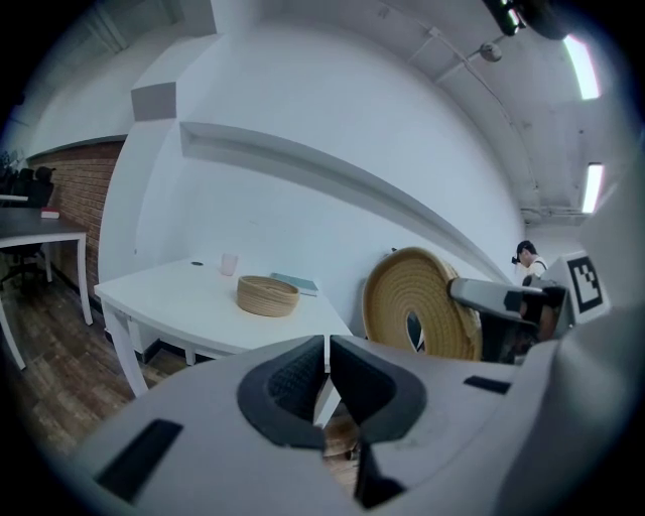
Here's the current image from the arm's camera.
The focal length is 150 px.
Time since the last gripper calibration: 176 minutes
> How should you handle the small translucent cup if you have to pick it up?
Grip it gently around its sides and keep it upright, so that it isn't crushed or tipped over.
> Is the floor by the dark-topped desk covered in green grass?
No, it has a brown wood-look floor.
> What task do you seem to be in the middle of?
It looks like a woven, straw-coloured item is being held up and moved near a white table.
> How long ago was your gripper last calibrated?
176 minutes ago
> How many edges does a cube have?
A cube has twelve edges.
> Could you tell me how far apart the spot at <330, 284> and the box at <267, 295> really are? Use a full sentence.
Measured in 3D, the distance from the spot at <330, 284> to the box at <267, 295> is 567 millimeters.
